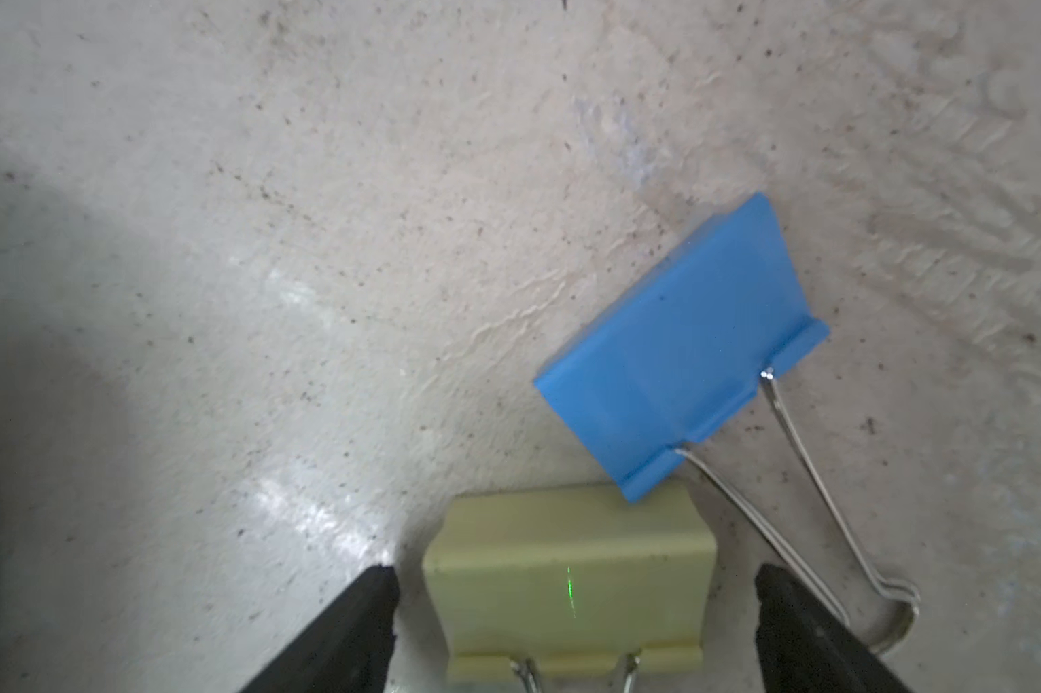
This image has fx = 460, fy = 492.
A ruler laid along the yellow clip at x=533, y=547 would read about 5.2 centimeters.
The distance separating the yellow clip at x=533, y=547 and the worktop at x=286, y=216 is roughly 8.5 centimeters.
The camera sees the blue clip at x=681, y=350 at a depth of 8.6 centimeters.
